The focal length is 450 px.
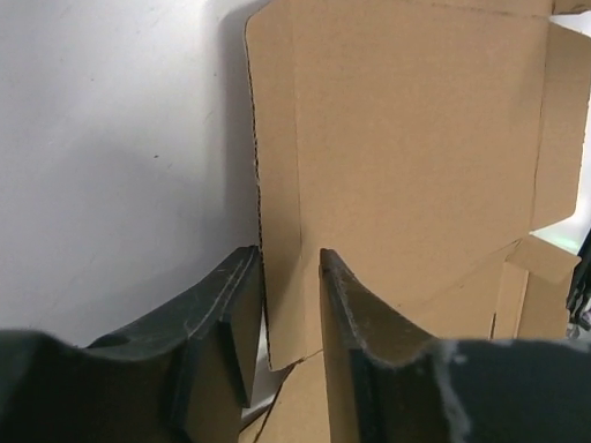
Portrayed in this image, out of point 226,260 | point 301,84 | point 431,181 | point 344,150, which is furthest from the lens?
point 431,181

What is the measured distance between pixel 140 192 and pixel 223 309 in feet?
0.17

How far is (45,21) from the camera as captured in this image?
0.324ft

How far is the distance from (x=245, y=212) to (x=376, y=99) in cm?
6.9

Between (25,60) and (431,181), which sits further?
(431,181)

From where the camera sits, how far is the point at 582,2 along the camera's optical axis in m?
0.25

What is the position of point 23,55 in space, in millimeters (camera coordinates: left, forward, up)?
(60, 98, 36)

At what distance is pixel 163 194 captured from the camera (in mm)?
130

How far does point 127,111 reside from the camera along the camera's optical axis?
0.12 m

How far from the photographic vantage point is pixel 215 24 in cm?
12.5

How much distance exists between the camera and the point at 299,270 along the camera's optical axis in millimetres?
169

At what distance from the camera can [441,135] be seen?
0.21 meters

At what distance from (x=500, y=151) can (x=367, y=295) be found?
0.19m

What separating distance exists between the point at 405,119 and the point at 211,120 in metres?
0.09

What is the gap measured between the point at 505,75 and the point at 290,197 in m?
0.15

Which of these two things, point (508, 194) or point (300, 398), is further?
point (508, 194)

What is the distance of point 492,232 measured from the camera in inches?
10.71

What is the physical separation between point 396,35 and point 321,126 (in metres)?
0.05

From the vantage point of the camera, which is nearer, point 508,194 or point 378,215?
point 378,215

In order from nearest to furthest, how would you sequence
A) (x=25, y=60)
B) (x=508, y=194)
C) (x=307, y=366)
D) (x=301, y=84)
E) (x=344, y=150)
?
(x=25, y=60) < (x=301, y=84) < (x=344, y=150) < (x=307, y=366) < (x=508, y=194)

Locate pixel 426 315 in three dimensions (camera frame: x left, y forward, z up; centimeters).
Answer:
(-7.2, 24.7, -5.1)

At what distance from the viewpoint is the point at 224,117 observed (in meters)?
0.14

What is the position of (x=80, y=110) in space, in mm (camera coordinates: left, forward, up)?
(52, 109, 27)
